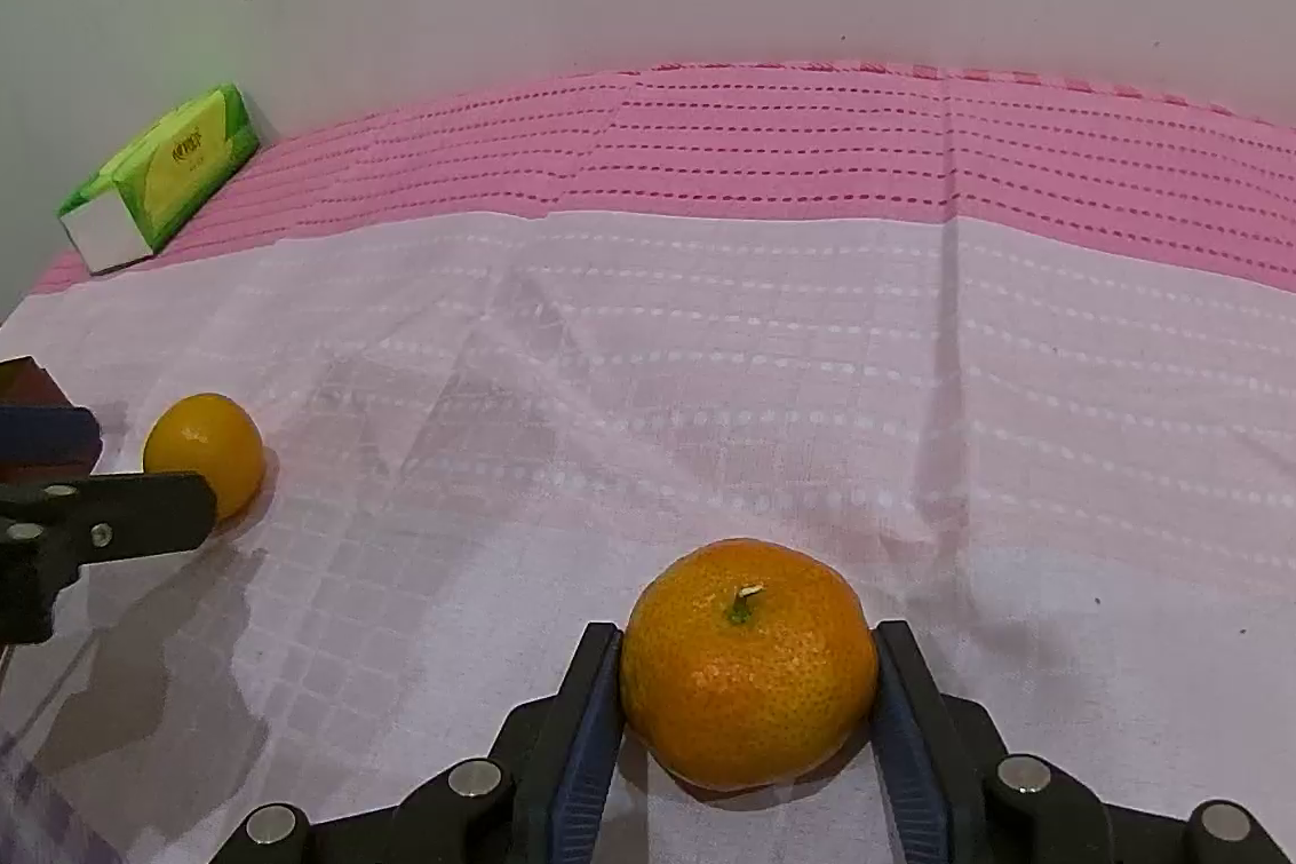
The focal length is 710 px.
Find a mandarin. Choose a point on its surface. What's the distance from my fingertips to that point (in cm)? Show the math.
Where the fingertips would meet: at (750, 660), depth ~ 12.9 cm
Mandarin: at (748, 680), depth ~ 9.3 cm
Ahead = object depth - fingertip depth = 9.3 - 12.9 = -3.6 cm
Right of the fingertips ~ -0.1 cm
Down from the fingertips ~ -0.7 cm
Distance = sqrt(ahead**2 + right**2 + down**2) = sqrt((-3.6)**2 + (-0.1)**2 + (-0.7)**2) = 3.7 cm
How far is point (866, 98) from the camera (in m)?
0.275
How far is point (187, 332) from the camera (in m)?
0.233
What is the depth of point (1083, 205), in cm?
21.4
